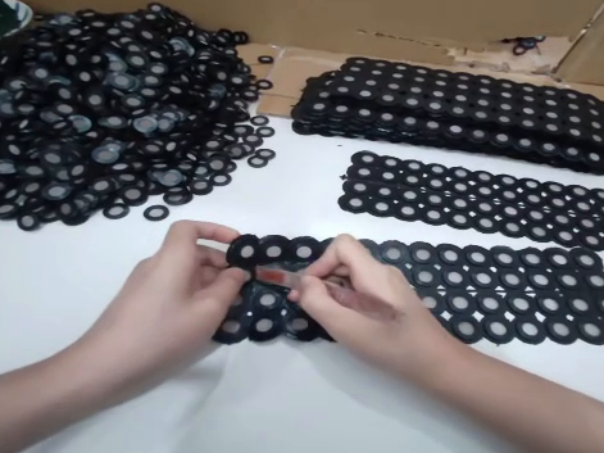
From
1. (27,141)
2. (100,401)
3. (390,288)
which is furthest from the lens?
(27,141)

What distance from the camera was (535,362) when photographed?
0.864 ft

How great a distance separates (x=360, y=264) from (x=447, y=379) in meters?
0.089

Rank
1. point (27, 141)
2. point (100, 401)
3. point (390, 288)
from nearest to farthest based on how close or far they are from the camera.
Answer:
point (100, 401)
point (390, 288)
point (27, 141)

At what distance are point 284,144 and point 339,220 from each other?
125 mm

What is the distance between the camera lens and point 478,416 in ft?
0.697

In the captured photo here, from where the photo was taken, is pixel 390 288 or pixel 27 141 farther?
pixel 27 141

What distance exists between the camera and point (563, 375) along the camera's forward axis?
0.258 metres

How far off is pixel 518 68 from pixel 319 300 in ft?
1.617

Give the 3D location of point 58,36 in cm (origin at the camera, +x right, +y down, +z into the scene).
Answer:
(-21.9, -22.8, 36.8)

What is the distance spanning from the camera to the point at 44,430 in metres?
0.193

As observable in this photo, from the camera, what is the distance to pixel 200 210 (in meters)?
0.339

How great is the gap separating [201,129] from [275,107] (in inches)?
3.67

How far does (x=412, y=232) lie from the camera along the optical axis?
0.325 metres

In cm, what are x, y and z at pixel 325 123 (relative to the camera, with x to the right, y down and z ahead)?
(2.3, -13.3, 38.4)

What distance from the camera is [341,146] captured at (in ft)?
1.285

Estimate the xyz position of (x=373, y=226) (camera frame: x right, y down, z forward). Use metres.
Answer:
(0.058, 0.000, 0.328)

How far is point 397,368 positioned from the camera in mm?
225

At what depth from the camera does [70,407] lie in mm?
194

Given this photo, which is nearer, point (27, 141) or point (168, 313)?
point (168, 313)

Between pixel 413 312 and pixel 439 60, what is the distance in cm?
43.2

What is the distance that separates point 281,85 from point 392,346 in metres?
0.378
